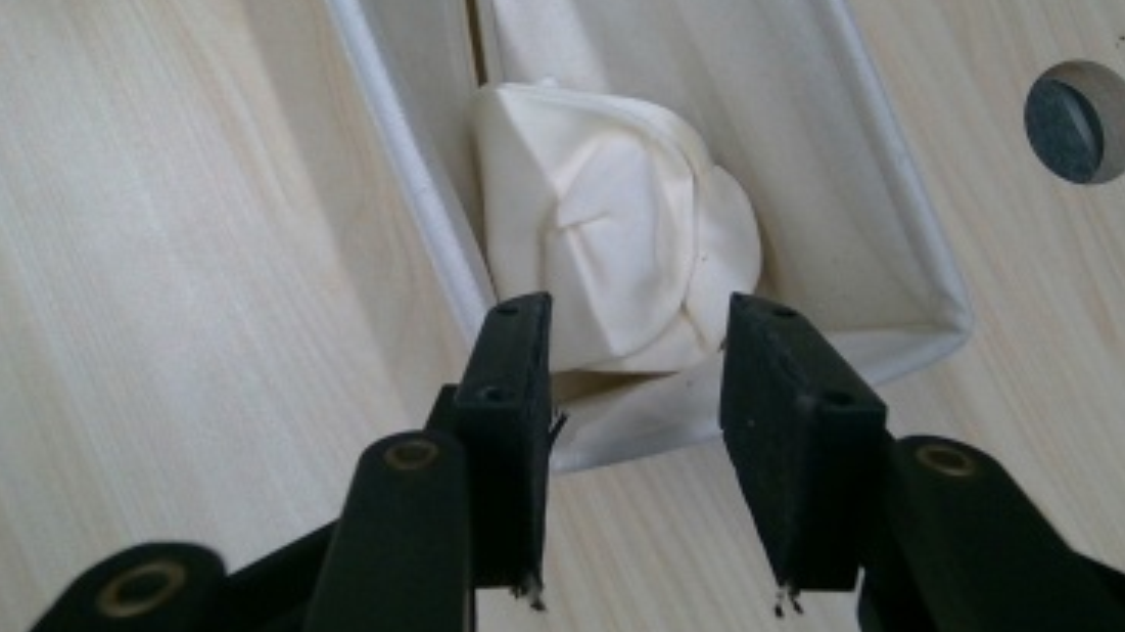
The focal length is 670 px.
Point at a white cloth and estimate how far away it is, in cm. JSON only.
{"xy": [620, 228], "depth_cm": 18.9}
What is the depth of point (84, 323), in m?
0.22
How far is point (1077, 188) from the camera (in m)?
0.26
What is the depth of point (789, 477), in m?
0.07
